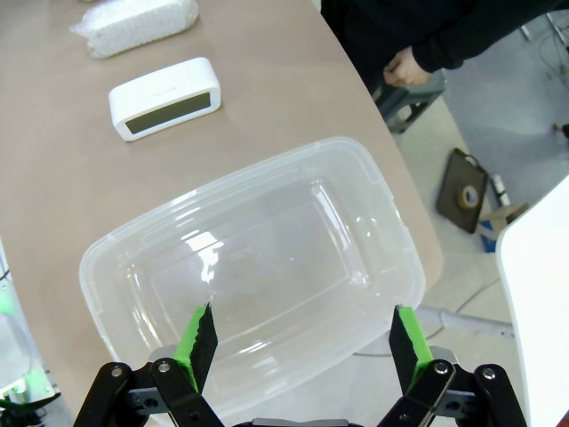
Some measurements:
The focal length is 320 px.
Range to the unwrapped clock at x=165, y=98?
1) 19.6 centimeters
2) 33.3 centimeters
3) 56.6 centimeters
4) 96.1 centimeters
Answer: 2
Range to the spot at pixel x=485, y=87?
1) 103.0 centimeters
2) 171.0 centimeters
Answer: 2
Range to the spot at pixel x=239, y=179?
1) 59.7 centimeters
2) 31.7 centimeters
Answer: 2
Range to the spot at pixel x=266, y=350?
1) 71.7 centimeters
2) 38.3 centimeters
Answer: 2
Range to the spot at pixel x=324, y=100?
1) 44.4 centimeters
2) 91.5 centimeters
Answer: 1
Range to the spot at pixel x=133, y=286?
1) 54.7 centimeters
2) 82.2 centimeters
3) 36.5 centimeters
Answer: 3
